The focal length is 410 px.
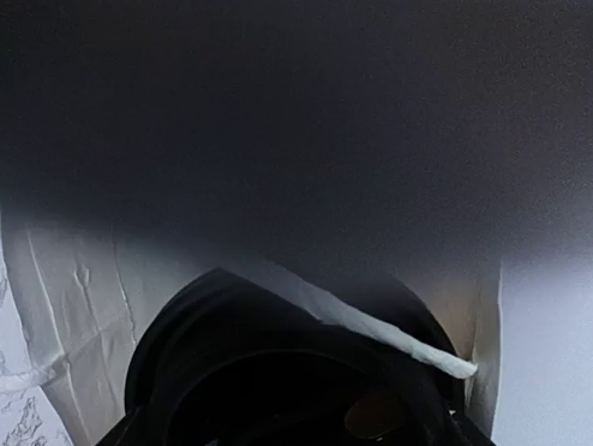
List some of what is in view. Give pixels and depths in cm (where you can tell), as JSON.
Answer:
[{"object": "lidded cup", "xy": [297, 416], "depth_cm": 8.6}, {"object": "white cord handle", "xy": [393, 337]}]

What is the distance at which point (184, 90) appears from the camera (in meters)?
0.211

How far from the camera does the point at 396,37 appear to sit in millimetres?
204

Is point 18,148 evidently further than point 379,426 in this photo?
Yes

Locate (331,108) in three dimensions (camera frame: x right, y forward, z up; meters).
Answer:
(0.018, 0.208, 0.059)

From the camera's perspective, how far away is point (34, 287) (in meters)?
0.258

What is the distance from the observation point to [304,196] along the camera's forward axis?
0.210 metres

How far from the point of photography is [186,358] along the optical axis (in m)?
0.083

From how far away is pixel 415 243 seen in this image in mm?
210

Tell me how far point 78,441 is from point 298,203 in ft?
0.951

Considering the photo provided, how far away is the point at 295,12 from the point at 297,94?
4.8 cm

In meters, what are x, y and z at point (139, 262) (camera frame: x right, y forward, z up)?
(-0.090, 0.225, -0.023)

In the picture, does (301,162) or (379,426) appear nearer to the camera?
(379,426)

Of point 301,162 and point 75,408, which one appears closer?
point 301,162

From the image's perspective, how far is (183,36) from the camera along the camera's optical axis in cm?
21.0

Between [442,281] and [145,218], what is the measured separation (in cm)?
16.6

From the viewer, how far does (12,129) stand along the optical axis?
22.1cm

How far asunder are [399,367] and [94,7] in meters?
0.253
